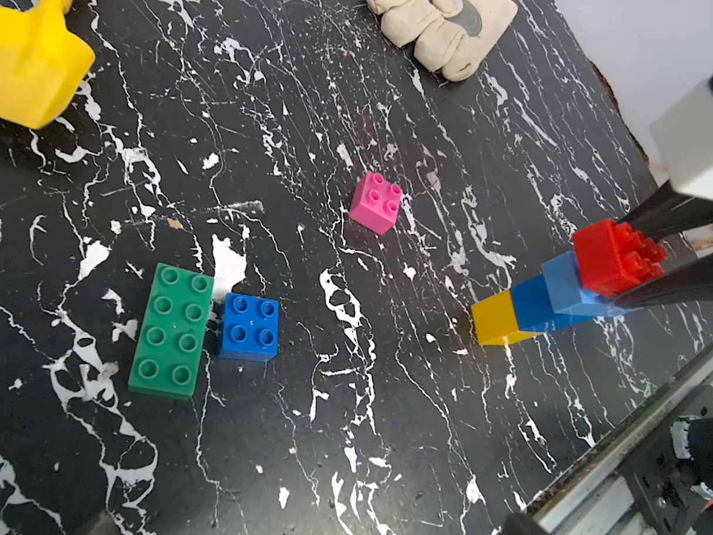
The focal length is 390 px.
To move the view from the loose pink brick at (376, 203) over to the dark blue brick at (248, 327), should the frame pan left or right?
left
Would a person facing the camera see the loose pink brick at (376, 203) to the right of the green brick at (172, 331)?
no
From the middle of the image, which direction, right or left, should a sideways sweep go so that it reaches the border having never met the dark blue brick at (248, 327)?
right
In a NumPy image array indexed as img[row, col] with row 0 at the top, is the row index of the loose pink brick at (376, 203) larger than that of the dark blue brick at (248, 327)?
no
